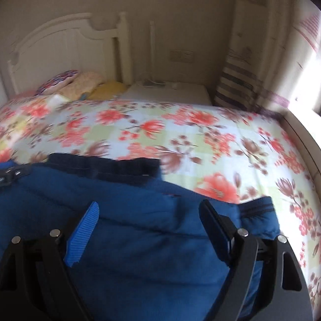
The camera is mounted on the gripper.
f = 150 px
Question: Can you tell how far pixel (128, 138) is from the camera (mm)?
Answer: 320

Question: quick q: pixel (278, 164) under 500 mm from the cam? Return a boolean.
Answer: true

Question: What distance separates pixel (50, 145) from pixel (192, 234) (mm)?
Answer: 363

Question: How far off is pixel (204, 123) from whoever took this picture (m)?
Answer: 0.368

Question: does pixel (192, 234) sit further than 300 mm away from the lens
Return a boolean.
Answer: false

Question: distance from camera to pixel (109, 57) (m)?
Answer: 0.922

